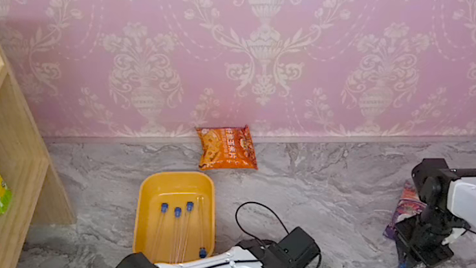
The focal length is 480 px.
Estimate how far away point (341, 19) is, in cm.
99.6
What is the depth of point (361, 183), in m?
1.143
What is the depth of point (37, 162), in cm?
90.4
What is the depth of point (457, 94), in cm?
115.9
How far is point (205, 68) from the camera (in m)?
1.095
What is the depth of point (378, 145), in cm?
122.9
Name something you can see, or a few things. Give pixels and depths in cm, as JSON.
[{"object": "orange snack bag", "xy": [231, 147], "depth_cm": 116.6}]
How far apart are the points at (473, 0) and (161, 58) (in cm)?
66.1
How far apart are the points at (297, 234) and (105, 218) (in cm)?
50.3
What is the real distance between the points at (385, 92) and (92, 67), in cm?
69.0
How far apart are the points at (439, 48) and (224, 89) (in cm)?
48.6
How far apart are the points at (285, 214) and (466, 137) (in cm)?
56.5
